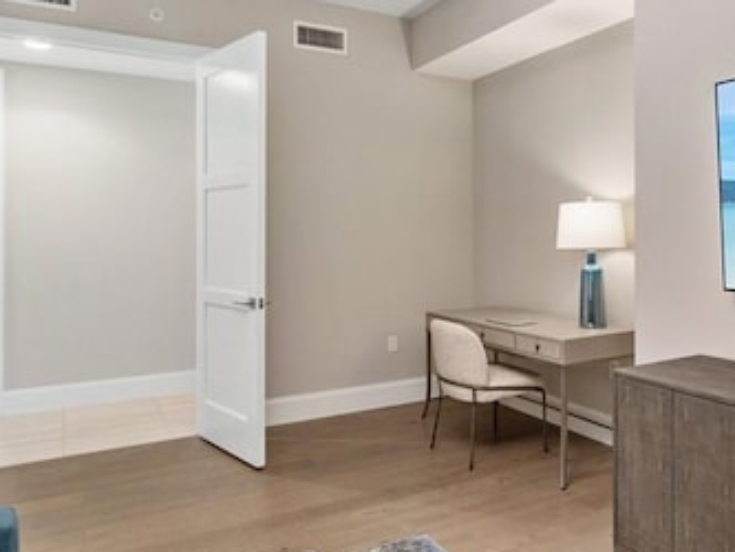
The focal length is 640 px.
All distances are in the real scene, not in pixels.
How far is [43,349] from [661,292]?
4455mm

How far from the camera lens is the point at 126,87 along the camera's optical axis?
5.35 m

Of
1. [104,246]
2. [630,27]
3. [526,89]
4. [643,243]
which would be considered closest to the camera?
[643,243]

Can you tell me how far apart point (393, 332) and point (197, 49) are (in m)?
2.28

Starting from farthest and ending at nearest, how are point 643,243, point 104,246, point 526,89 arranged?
1. point 104,246
2. point 526,89
3. point 643,243

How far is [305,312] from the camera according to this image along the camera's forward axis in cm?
451

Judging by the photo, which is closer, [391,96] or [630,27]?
[630,27]

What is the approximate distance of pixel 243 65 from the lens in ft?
12.3

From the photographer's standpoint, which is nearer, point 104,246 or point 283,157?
point 283,157

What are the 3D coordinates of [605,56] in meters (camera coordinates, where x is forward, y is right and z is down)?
(3.52, 1.40, -1.30)

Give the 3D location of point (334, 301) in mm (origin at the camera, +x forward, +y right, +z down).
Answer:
(4596, -197, 173)

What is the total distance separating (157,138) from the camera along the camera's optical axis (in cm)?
548

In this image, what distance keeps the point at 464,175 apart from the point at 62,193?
9.82ft

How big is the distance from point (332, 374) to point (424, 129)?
192cm

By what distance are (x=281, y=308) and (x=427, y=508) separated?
189 centimetres

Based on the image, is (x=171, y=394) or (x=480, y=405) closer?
(x=480, y=405)

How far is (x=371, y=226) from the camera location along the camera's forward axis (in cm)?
467

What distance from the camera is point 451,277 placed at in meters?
4.92

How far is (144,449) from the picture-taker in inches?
163

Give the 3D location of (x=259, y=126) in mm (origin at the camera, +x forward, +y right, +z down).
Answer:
(3608, -556, -815)

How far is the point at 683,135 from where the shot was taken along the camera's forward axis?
2.42 meters

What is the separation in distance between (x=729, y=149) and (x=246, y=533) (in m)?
2.54

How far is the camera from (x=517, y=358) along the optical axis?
455cm
